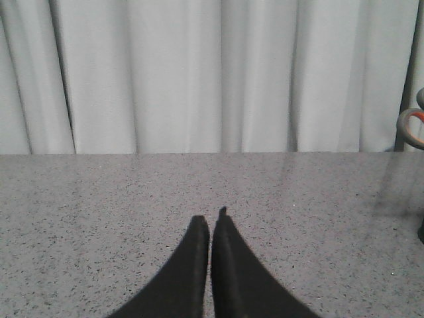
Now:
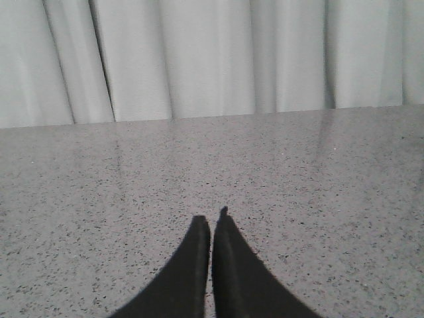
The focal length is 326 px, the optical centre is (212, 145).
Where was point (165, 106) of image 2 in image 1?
[130, 140]
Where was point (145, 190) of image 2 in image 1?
[100, 252]
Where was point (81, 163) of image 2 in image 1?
[33, 210]
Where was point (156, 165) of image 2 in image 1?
[114, 217]
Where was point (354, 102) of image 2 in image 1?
[314, 146]
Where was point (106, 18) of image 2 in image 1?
[73, 50]
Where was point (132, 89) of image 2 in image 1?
[95, 122]
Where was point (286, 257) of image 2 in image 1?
out of view
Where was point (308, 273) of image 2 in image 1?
out of view
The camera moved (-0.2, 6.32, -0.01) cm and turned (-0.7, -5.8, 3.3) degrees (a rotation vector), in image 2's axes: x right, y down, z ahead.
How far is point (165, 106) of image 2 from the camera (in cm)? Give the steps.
In image 1: (130, 140)
Lens distortion: small
Without the rotation = (130, 140) rotated by (0.7, 5.8, -3.3) degrees = (164, 140)
Shift in y = 140 - 106 = 34 px
Pixels from centre = 140 - 145 = -5 px
Depth = (focal length · move down - pixels from centre · move ahead) / shift = (326 · 6.32 - (-5) · (-0.01)) / 34 = (2060.32 - 0.05) / 34 = 2060.27 / 34 = 60.6 cm
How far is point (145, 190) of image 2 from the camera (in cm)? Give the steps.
In image 1: (100, 252)
Lens distortion: small
Without the rotation = (100, 252) rotated by (0.7, 5.8, -3.3) degrees = (142, 250)
Shift in y = 250 - 190 = 60 px
Pixels from centre = 250 - 145 = 105 px
Depth = (focal length · move down - pixels from centre · move ahead) / shift = (326 · 6.32 - 105 · (-0.01)) / 60 = (2060.32 - (-1.05)) / 60 = 2061.37 / 60 = 34.4 cm
